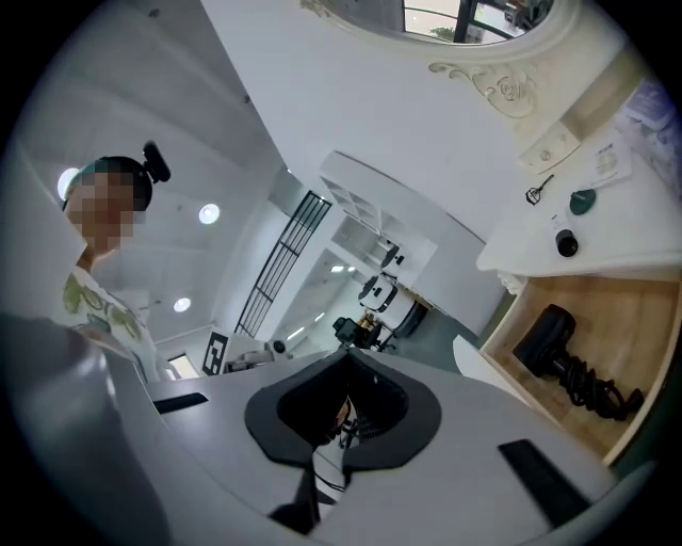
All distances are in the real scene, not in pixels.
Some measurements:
(1) Quick check: how far is the spot at pixel column 433, row 336 from the spot at pixel column 231, row 143? Reply in plain English.
Solution: My estimate is 17.4 ft.
(2) Camera-to-spot at pixel column 421, row 333 range? Reply in plain English.
Solution: It's about 7.0 ft away.
(3) Is the spot at pixel column 291, row 188 at less than 5 ft from the camera?
Solution: no
(4) What distance is the spot at pixel column 262, row 167 from the camera at? Reply in plain English.
Solution: It's about 11.5 ft away.
(5) Depth of the spot at pixel column 231, row 143 minus depth of the spot at pixel column 433, row 336? Reply in plain English.
Solution: 2.6 ft, approximately.
(6) What distance separates the spot at pixel column 262, row 167 from the spot at pixel column 232, row 271? Reply in plain English.
Solution: Straight line: 9.7 ft.
(7) Measure the spot at pixel column 291, row 188 to the spot at pixel column 421, row 333, straight line. Reply in plain English.
Solution: My estimate is 14.5 ft.
